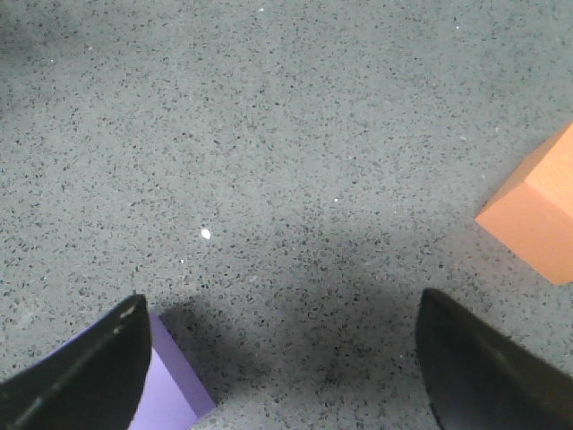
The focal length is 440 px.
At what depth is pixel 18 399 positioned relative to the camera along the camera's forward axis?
0.067 meters

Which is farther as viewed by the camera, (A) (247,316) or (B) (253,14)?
(B) (253,14)

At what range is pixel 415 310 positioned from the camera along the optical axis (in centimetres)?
25.7

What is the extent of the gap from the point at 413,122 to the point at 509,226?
9.2cm

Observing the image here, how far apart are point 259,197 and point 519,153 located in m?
0.175

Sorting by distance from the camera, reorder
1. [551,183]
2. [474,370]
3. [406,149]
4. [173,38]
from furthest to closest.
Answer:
[173,38], [406,149], [551,183], [474,370]

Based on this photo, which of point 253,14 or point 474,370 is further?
point 253,14

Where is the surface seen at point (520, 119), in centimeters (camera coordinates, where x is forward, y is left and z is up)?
(30.3, -16.1, 5.8)

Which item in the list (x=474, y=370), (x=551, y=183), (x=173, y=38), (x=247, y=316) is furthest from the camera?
(x=173, y=38)

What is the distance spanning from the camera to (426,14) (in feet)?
1.091

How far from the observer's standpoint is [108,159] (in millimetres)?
286

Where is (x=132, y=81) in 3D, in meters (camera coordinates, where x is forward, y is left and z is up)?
(0.306, 0.104, 0.085)

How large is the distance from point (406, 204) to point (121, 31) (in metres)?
0.235

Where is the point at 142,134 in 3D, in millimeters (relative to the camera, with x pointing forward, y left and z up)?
(292, 93, 46)

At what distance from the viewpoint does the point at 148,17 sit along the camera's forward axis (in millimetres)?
325

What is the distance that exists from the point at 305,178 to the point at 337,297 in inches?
3.06

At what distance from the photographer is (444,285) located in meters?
0.263

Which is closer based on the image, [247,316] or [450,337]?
[450,337]

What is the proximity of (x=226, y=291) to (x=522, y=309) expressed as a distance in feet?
0.568

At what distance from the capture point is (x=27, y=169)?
282 mm

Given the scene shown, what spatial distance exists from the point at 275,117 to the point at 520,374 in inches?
9.68

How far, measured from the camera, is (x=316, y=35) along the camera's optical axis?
32.3 cm

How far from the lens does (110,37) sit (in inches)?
12.54
